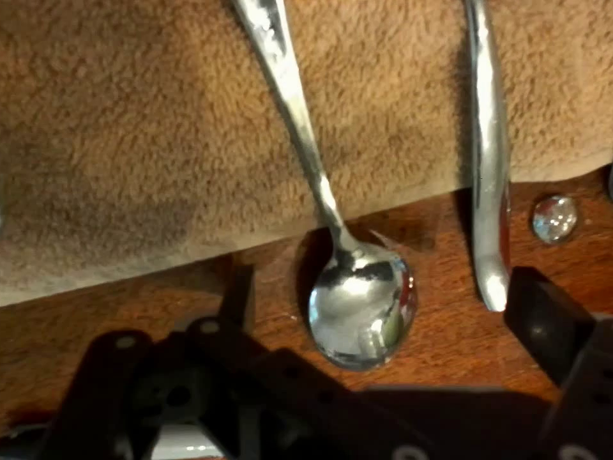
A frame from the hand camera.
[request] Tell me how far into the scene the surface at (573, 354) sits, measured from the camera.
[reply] It's 12.7 cm away.
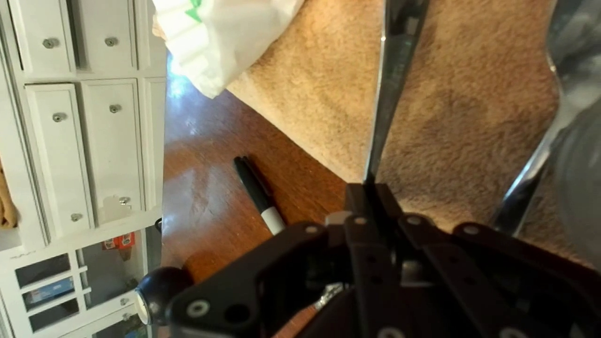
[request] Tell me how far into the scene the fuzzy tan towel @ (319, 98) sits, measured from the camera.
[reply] It's 19.8 cm away.
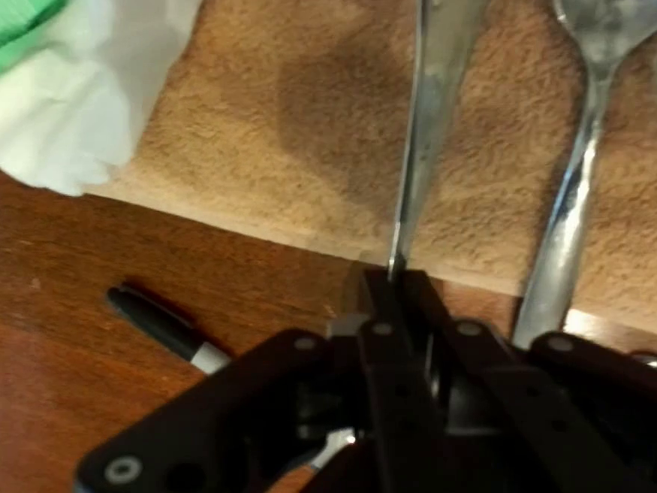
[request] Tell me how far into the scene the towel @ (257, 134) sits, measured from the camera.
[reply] It's 20.9 cm away.
